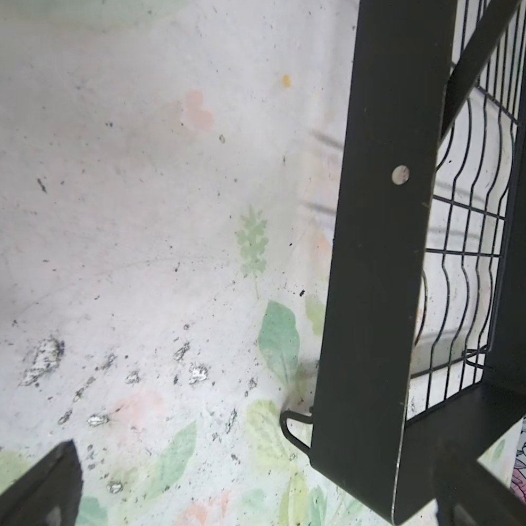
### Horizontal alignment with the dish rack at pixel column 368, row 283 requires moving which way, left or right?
right

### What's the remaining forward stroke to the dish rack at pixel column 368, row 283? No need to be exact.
9 cm

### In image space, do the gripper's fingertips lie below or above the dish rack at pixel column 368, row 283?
below

